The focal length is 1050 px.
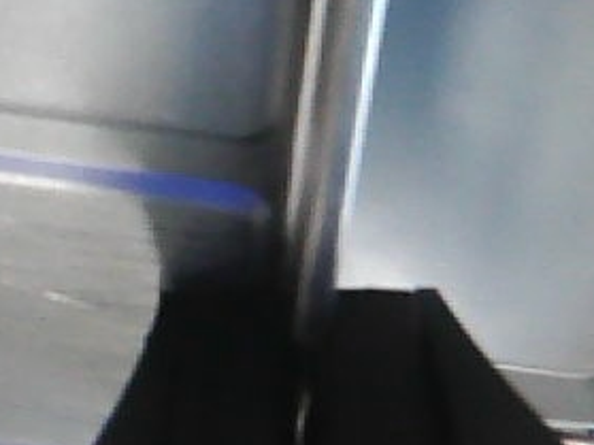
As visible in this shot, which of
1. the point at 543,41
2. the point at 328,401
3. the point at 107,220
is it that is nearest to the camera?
the point at 328,401

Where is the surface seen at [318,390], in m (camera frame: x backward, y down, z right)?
(-0.092, 0.014, 0.002)

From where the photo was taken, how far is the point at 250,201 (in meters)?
0.113

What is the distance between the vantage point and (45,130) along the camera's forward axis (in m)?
0.126

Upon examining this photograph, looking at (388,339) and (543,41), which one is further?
(543,41)

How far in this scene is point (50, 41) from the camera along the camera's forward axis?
12.3cm

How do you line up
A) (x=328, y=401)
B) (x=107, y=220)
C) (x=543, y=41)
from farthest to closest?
(x=543, y=41)
(x=107, y=220)
(x=328, y=401)

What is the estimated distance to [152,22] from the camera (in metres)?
0.116

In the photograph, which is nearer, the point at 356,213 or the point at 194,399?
the point at 194,399

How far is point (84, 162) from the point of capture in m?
0.125

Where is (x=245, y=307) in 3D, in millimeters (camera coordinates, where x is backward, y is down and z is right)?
(-106, 8, -5)

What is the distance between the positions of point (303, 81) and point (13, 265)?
0.165ft

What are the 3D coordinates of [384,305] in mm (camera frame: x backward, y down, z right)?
(-104, 8, 8)

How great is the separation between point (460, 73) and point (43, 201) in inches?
6.07

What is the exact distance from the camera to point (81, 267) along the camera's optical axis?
134 millimetres

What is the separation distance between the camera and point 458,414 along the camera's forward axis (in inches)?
3.38

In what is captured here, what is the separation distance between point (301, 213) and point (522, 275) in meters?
0.176

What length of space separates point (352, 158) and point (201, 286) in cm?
2.1

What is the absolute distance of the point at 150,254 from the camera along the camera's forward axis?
12.6 centimetres

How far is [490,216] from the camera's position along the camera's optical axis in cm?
26.9

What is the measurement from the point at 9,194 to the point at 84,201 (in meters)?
0.010
